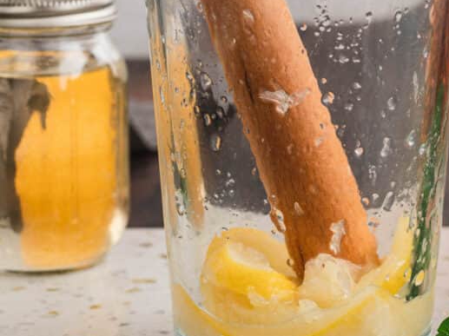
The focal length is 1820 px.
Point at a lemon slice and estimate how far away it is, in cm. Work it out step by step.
Pixel: (267, 329)
Opposite edges: (180, 326), (373, 297)
Span in the image = √((373 − 180)² + (326 − 297)²) = 195 px
Physical span ≈ 5.0 cm
Depth = focal length × physical span ÷ span in the image = 1820 × 5.0 ÷ 195 = 46.7 cm
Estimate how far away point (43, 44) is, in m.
0.588
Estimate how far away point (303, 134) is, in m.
0.465
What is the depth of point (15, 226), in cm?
57.2
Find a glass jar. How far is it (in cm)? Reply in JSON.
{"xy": [357, 95], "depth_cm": 45.8}
